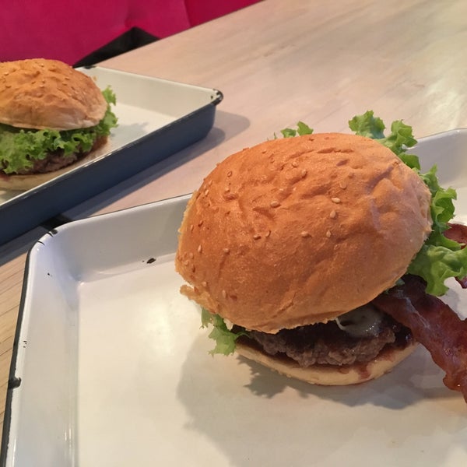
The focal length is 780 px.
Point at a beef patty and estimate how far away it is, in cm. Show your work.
Pixel: (332, 342)
Endpoints: (242, 338), (412, 339)
Apparent span = √((412 - 242)² + (339 - 338)²) = 170 px
Actual span ≈ 7.8 cm
Depth = focal length · actual span / apparent span = 780 · 7.8 / 170 = 35.8 cm
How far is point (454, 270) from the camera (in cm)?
34.5
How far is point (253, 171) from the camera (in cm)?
36.1
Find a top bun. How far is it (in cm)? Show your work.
Pixel: (301, 231)
Endpoints: (177, 268), (427, 189)
Apparent span = √((427 - 177)² + (268 - 189)²) = 262 px
Actual span ≈ 11.5 cm
Depth = focal length · actual span / apparent span = 780 · 11.5 / 262 = 34.2 cm
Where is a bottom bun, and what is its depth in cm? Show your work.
Pixel: (328, 370)
Endpoints: (235, 349), (408, 356)
Apparent span = √((408 - 235)² + (356 - 349)²) = 173 px
Actual span ≈ 8.1 cm
Depth = focal length · actual span / apparent span = 780 · 8.1 / 173 = 36.5 cm
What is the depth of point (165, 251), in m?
0.473
